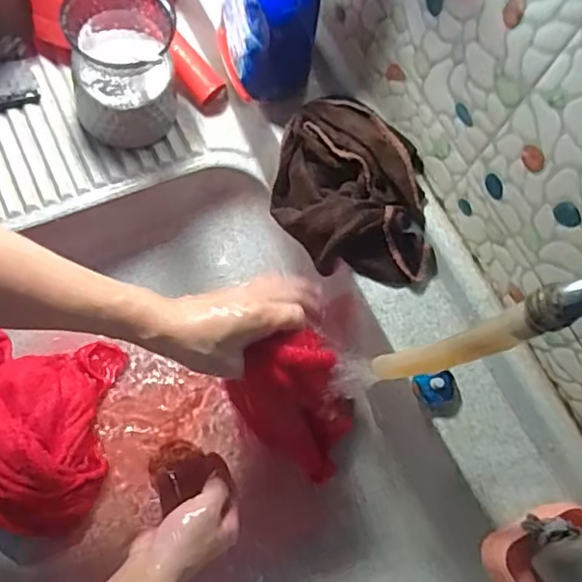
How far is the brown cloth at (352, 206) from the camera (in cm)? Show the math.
Opposite edges: (354, 99), (356, 274)
Physical size ~ 16.1 cm
Size in the image = sqrt((356 - 354)**2 + (274 - 99)**2) = 175 px
Focal length ~ 560 px
Depth = focal length * physical size / size in the image = 560 * 16.1 / 175 = 51.5 cm
